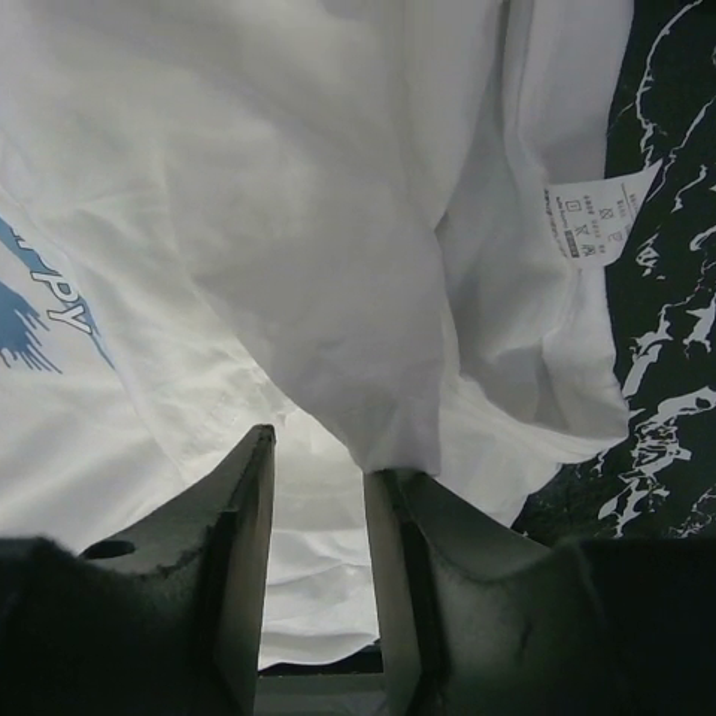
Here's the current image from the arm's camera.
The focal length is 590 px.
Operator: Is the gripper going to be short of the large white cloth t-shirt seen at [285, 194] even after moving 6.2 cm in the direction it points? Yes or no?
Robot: No
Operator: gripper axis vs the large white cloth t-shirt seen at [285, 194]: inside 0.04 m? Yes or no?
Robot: No
